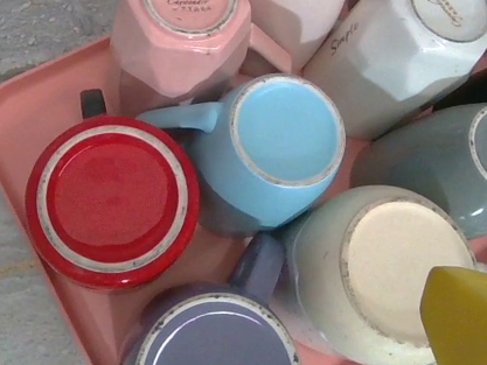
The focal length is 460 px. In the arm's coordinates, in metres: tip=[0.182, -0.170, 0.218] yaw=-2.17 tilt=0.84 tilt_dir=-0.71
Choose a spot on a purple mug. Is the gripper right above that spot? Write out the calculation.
Purple mug: at (210, 342)
Where the gripper would land: (158, 300)
Gap right in the picture ~ 0.021 m
Gap up in the picture ~ -0.017 m
Picture right, in the arm's axes = (cos(yaw), sin(yaw)) = (cos(-2.17), sin(-2.17)) = (-0.564, -0.826)
Picture up, in the arm's axes = (-sin(yaw), cos(yaw)) = (0.826, -0.564)
Move = gap right * picture right + gap up * picture up = 0.021 * (-0.564, -0.826) + (-0.017) * (0.826, -0.564) = (-0.026, -0.008) m
Target = tip + move = (0.182, -0.170) + (-0.026, -0.008) = (0.156, -0.178) m
Length of the move = sqrt((-0.026)**2 + (-0.008)**2) = 0.027 m
Lined up (within 0.02 m)? 0.027 >= 0.02, so no
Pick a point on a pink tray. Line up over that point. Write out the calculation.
Pink tray: at (34, 105)
Where the gripper would land: (158, 300)
Gap right in the picture ~ -0.085 m
Gap up in the picture ~ 0.124 m
Picture right, in the arm's axes = (cos(yaw), sin(yaw)) = (cos(-2.17), sin(-2.17)) = (-0.564, -0.826)
Picture up, in the arm's axes = (-sin(yaw), cos(yaw)) = (0.826, -0.564)
Move = gap right * picture right + gap up * picture up = -0.085 * (-0.564, -0.826) + 0.124 * (0.826, -0.564) = (0.150, 0.000) m
Target = tip + move = (0.182, -0.170) + (0.150, 0.000) = (0.332, -0.170) m
Length of the move = sqrt(0.150**2 + 0.000**2) = 0.150 m
Lined up before moving (within 0.02 m)? 0.150 >= 0.02, so no
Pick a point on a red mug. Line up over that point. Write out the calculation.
Red mug: at (112, 192)
Where the gripper would land: (158, 300)
Gap right in the picture ~ -0.024 m
Gap up in the picture ~ 0.046 m
Picture right, in the arm's axes = (cos(yaw), sin(yaw)) = (cos(-2.17), sin(-2.17)) = (-0.564, -0.826)
Picture up, in the arm's axes = (-sin(yaw), cos(yaw)) = (0.826, -0.564)
Move = gap right * picture right + gap up * picture up = -0.024 * (-0.564, -0.826) + 0.046 * (0.826, -0.564) = (0.052, -0.006) m
Target = tip + move = (0.182, -0.170) + (0.052, -0.006) = (0.234, -0.176) m
Length of the move = sqrt(0.052**2 + (-0.006)**2) = 0.052 m
Lined up before moving (within 0.02 m)? 0.052 >= 0.02, so no
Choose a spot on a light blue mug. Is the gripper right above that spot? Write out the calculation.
Light blue mug: at (268, 146)
Where the gripper would land: (158, 300)
Gap right in the picture ~ 0.046 m
Gap up in the picture ~ 0.067 m
Picture right, in the arm's axes = (cos(yaw), sin(yaw)) = (cos(-2.17), sin(-2.17)) = (-0.564, -0.826)
Picture up, in the arm's axes = (-sin(yaw), cos(yaw)) = (0.826, -0.564)
Move = gap right * picture right + gap up * picture up = 0.046 * (-0.564, -0.826) + 0.067 * (0.826, -0.564) = (0.029, -0.076) m
Target = tip + move = (0.182, -0.170) + (0.029, -0.076) = (0.211, -0.246) m
Length of the move = sqrt(0.029**2 + (-0.076)**2) = 0.081 m
Lined up (within 0.02 m)? 0.081 >= 0.02, so no
